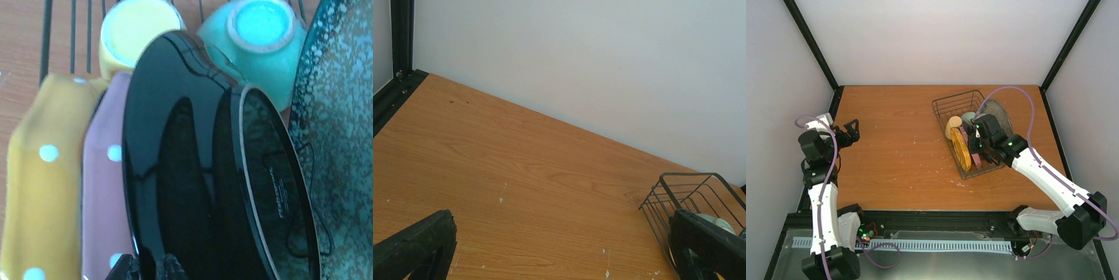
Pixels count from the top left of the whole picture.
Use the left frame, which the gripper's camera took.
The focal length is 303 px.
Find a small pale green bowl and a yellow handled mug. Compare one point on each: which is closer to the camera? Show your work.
Small pale green bowl: pixel (260, 28), depth ≈ 24.7 cm
Yellow handled mug: pixel (132, 28), depth ≈ 20.8 cm
Compare the depths: 20.8 < 24.7
Closer: yellow handled mug
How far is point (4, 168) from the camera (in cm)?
32.1
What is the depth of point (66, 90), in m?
0.141
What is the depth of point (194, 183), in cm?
12.1
